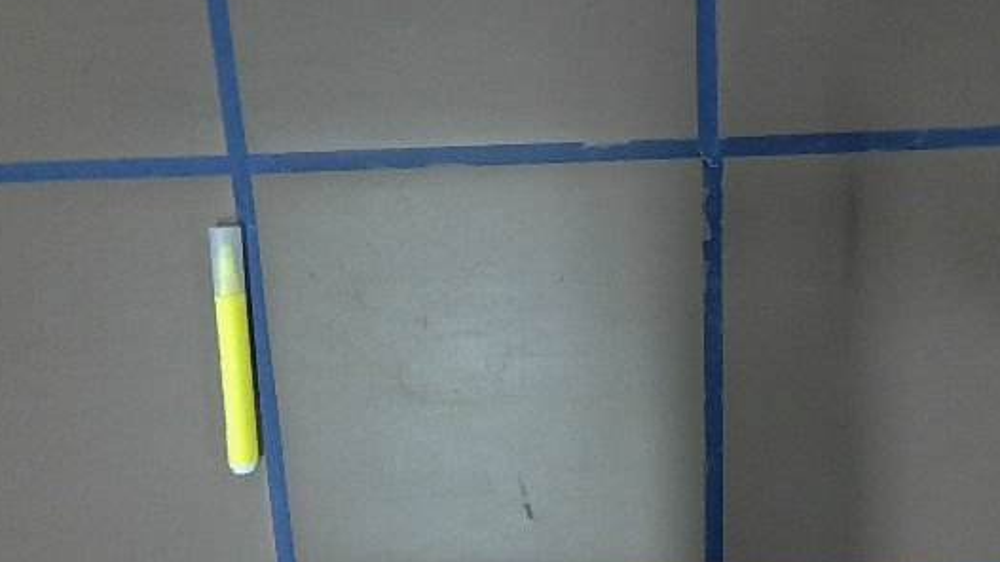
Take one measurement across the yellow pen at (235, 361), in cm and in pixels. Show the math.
Real span ≈ 13.3 cm
Edge pixels: (225, 226), (244, 474)
Span in the image = √((244 - 225)² + (474 - 226)²) = 249 px
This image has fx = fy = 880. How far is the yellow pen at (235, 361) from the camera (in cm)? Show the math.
Depth = focal length · real span / span in the image = 880 · 13.3 / 249 = 47.0 cm
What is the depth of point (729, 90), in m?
0.44
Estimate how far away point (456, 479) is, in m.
0.49
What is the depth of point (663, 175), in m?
0.45
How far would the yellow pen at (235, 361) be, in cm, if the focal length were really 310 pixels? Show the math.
Depth = focal length · real span / span in the image = 310 · 13.3 / 249 = 16.6 cm
